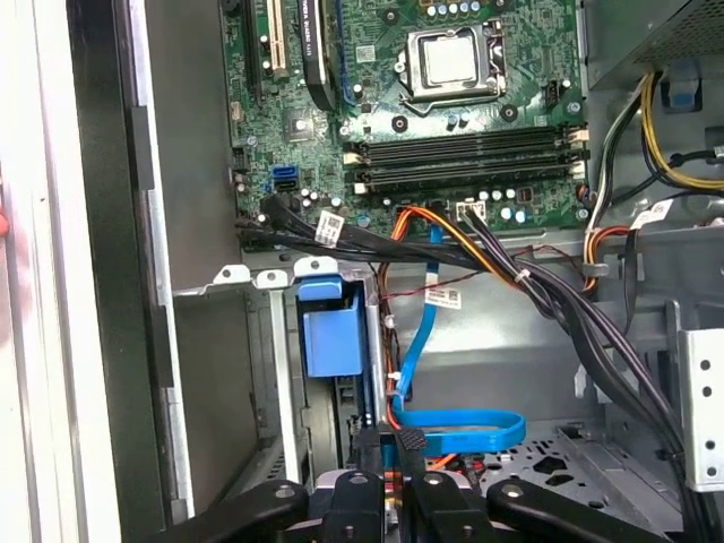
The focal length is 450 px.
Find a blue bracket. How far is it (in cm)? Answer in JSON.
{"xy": [333, 327], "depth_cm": 18.0}
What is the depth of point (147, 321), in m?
0.170
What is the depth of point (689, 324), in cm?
21.5
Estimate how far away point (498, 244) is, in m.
0.262
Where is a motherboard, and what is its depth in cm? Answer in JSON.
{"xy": [373, 108], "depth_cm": 31.7}
